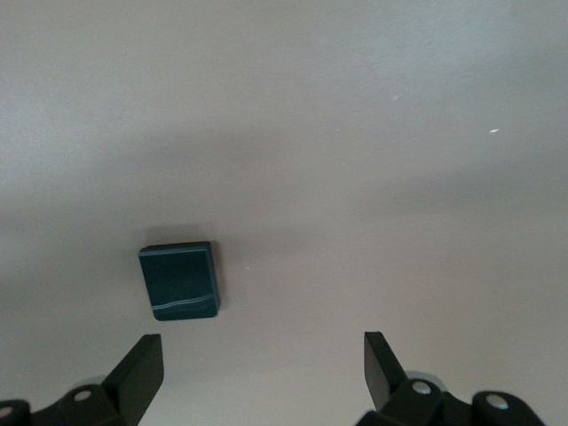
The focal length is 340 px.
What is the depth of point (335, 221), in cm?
34.8
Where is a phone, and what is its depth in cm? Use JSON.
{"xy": [180, 280], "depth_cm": 35.2}
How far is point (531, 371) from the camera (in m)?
0.406
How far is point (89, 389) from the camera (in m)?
0.107
